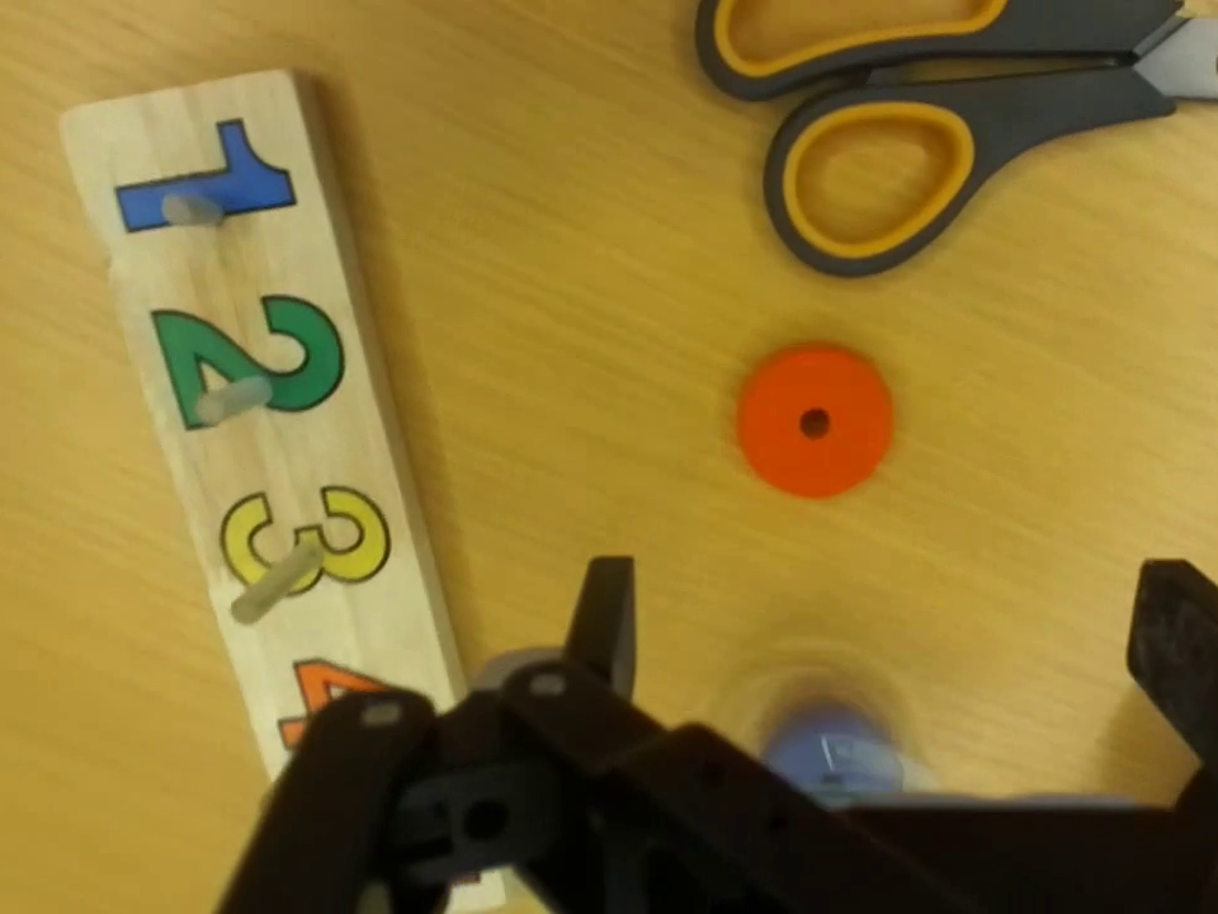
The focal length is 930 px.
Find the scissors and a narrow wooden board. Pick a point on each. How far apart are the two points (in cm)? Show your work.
Scissors: pixel (1161, 55), depth ≈ 20.0 cm
Narrow wooden board: pixel (236, 290), depth ≈ 21.0 cm
Offset in the image plane ≈ 20.9 cm
Depth offset = 21.0 − 20.0 = 1.0 cm
Total distance = √(offset in the image plane² + depth offset²) = √(20.9² + 1.0²) = 20.9 cm
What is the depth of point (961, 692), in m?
0.250
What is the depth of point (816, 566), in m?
0.240
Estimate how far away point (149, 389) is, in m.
0.216
